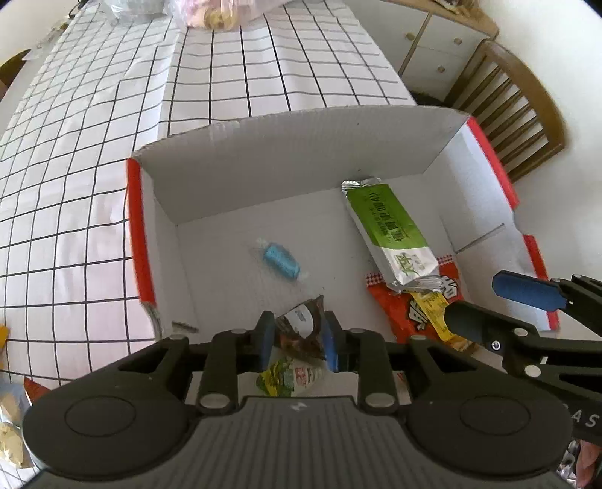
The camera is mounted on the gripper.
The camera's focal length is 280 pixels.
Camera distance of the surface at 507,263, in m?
Its depth is about 0.198 m.
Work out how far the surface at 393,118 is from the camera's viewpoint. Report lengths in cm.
Maybe 19.1 cm.
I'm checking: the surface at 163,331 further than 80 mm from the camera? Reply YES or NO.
YES
